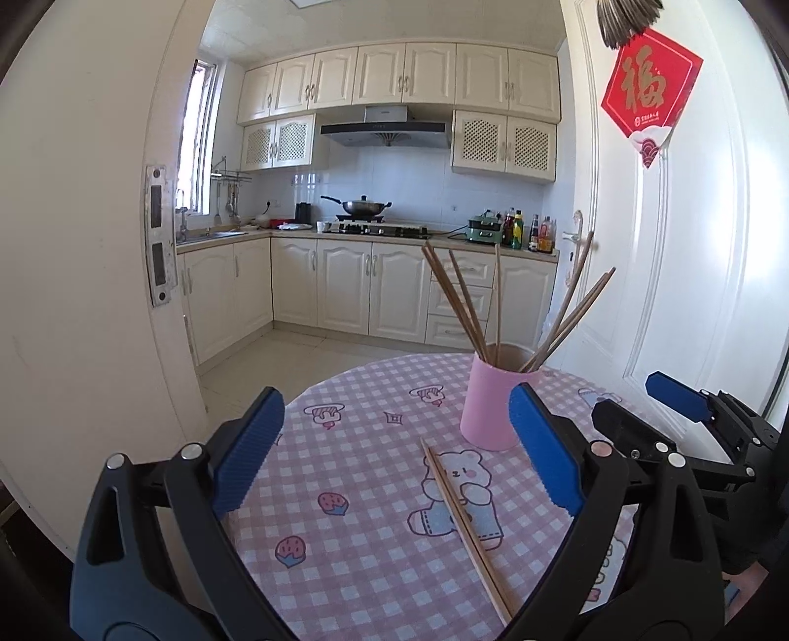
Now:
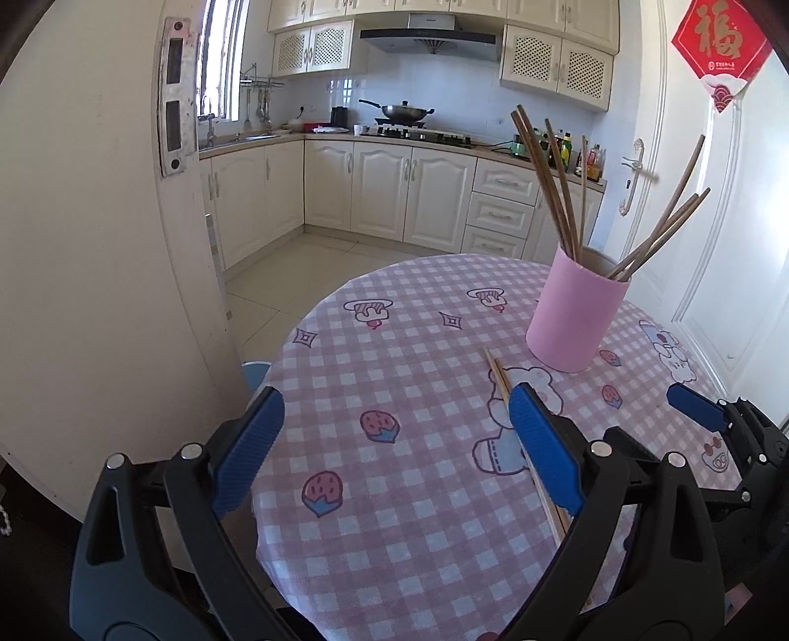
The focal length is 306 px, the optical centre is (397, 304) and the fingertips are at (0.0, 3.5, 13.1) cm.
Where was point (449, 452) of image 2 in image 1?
[388, 521]
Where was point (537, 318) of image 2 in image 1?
[466, 410]
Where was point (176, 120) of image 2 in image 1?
[161, 259]
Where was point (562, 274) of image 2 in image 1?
[480, 373]
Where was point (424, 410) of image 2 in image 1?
[368, 491]
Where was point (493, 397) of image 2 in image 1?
[427, 478]
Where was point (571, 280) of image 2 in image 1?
[487, 377]
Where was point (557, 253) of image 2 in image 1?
[475, 355]
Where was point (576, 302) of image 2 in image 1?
[494, 395]
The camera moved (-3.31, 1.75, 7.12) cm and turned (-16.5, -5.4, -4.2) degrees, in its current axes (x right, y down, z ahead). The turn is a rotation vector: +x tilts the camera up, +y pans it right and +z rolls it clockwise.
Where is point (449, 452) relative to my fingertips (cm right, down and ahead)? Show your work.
In image 1: (388, 521)
Lens distortion: too large to triangulate
Depth: about 19.4 cm
Right of the camera: about 3.7 cm
Down from the camera: about 10.4 cm
Offset = (right, down, depth) - fingertips = (3.7, 10.4, 19.4) - (0.0, 3.5, 13.1) = (3.7, 6.9, 6.3) cm
Would closing now pinch that exact spot? no
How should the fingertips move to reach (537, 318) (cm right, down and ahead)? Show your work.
In image 1: (466, 410)
Lens distortion: too large to triangulate
Depth: about 28.5 cm
Right of the camera: about 14.2 cm
Down from the camera: about 1.4 cm
Offset = (right, down, depth) - fingertips = (14.2, 1.4, 28.5) - (0.0, 3.5, 13.1) = (14.2, -2.1, 15.4) cm
Would closing now pinch that exact spot? no
